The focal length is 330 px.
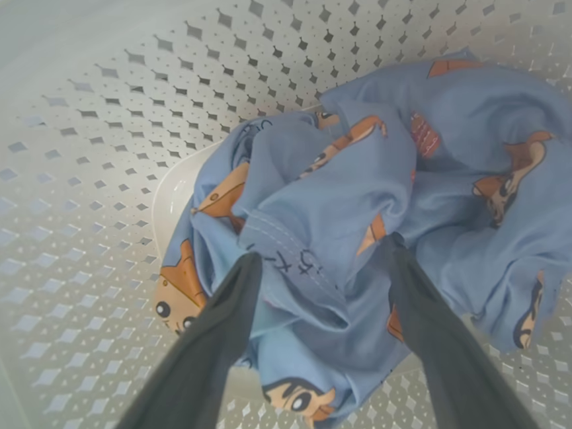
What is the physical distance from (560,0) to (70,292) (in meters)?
0.236

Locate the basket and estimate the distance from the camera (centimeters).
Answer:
(110, 104), 13.4 centimeters

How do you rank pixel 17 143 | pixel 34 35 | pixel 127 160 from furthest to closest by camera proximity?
pixel 127 160
pixel 17 143
pixel 34 35

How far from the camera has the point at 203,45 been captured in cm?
11.7

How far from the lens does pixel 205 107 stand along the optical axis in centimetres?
15.3

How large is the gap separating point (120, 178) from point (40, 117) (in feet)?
0.185

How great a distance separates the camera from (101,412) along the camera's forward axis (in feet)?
0.550

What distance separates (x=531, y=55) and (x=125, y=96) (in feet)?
0.541

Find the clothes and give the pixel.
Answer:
[541,217]

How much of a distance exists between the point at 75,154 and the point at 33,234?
4.0 cm

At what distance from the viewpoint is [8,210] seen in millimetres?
146

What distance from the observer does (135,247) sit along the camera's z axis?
203 millimetres

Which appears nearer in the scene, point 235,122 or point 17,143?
point 17,143

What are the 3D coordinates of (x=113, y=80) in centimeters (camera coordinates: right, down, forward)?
(-6.1, -4.8, 12.2)

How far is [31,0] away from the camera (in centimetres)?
9.4

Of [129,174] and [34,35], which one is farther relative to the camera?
[129,174]

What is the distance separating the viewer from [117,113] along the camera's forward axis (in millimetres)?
140

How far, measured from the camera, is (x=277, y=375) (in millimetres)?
132

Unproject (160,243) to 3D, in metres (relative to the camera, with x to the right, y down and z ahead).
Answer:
(-0.078, 0.018, 0.218)
